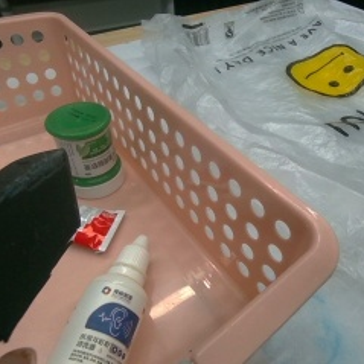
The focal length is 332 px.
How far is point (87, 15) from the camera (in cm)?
155.2
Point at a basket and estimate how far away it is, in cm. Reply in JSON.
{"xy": [267, 227], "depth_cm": 14.4}
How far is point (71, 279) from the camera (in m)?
0.188
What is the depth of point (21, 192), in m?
0.063
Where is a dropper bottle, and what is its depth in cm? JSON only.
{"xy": [107, 314], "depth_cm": 14.5}
